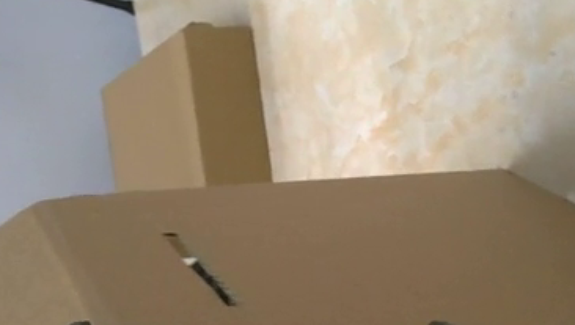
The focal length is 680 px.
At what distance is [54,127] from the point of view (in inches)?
31.42

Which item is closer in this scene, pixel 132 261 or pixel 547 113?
pixel 132 261

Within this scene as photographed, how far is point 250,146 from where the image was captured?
565 millimetres

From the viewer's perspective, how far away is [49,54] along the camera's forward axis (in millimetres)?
810

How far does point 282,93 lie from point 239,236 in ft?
1.112

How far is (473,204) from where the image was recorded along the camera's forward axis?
0.286 metres

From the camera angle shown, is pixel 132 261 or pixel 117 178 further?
pixel 117 178

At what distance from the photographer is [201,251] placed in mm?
200

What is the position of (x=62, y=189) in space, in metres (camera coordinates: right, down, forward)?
(-0.263, 0.032, 0.791)

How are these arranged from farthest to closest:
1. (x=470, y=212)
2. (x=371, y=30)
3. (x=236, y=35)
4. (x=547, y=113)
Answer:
1. (x=236, y=35)
2. (x=371, y=30)
3. (x=547, y=113)
4. (x=470, y=212)

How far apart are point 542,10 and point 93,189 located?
1.985 ft

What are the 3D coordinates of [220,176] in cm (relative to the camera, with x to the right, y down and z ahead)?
(-5.4, 1.2, 55.0)

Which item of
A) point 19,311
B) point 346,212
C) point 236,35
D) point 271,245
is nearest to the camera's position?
point 19,311

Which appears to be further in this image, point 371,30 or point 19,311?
point 371,30

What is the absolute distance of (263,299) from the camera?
0.601 ft

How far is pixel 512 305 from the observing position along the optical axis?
208 mm

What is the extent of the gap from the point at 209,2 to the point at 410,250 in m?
0.462

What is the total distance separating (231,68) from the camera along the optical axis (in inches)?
22.14

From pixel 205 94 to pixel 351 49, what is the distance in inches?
5.60

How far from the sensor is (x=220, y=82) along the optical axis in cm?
55.7

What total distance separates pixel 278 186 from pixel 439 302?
85mm

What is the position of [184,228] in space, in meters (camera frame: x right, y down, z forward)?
(-0.032, 0.021, 0.211)

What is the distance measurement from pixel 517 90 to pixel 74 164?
1.932ft
